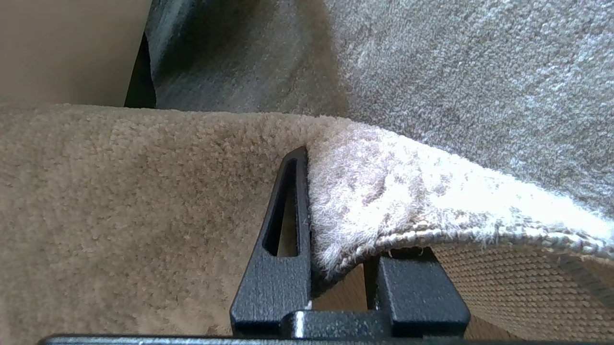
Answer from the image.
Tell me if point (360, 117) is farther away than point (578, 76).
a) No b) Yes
b
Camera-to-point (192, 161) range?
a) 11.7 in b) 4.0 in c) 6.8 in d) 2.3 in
c
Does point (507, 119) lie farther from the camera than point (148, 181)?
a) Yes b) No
a
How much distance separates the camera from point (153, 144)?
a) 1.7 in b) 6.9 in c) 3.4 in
b
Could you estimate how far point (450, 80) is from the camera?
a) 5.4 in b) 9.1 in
b
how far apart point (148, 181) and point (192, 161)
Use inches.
1.2 in
